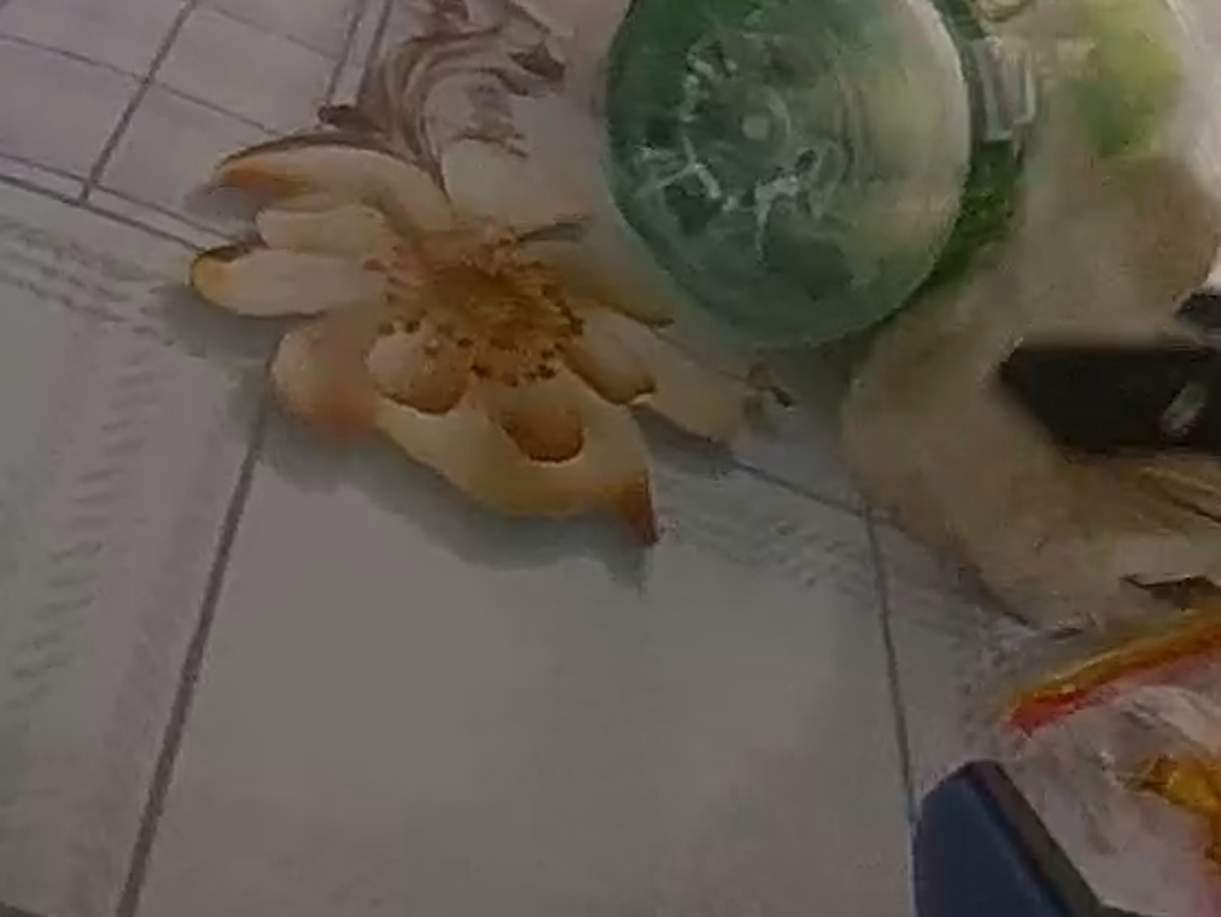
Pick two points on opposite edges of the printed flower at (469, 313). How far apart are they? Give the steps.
Actual size: about 8.1 cm
Edge pixels: (258, 220), (734, 431)
Size in pixels = sqrt((734 - 258)^2 + (431 - 220)^2) = 521 px
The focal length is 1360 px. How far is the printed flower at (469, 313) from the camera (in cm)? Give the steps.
Distance = focal length * actual size / size in pixels = 1360 * 8.1 / 521 = 21.1 cm
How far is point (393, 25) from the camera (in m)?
0.259
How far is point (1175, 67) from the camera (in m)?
0.260
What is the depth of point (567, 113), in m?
0.262
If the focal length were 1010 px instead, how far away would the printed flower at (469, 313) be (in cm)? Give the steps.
Distance = focal length * actual size / size in pixels = 1010 * 8.1 / 521 = 15.7 cm
